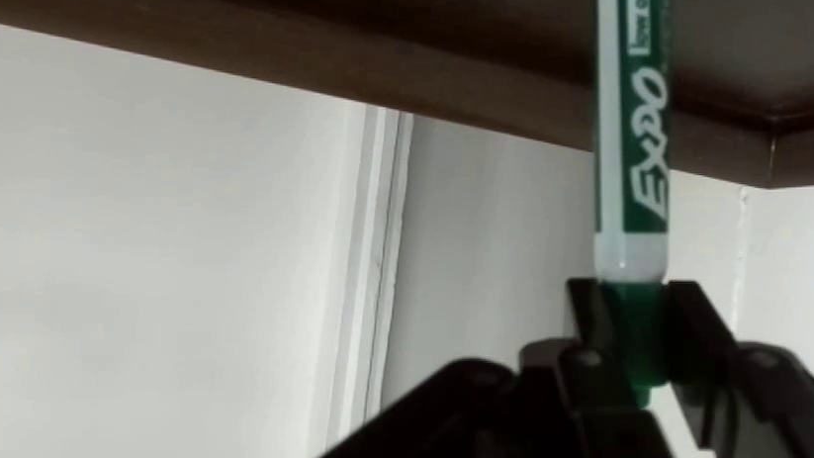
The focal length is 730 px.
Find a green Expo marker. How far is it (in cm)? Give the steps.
Location: (623, 200)
Opposite edges: (596, 141), (668, 141)
Apparent size = 668 − 596 = 72 px
Actual size ≈ 1.6 cm
Depth = focal length × actual size ÷ apparent size = 730 × 1.6 ÷ 72 = 16.2 cm
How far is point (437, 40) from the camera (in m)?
0.29
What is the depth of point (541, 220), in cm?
137.3
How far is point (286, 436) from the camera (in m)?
1.21
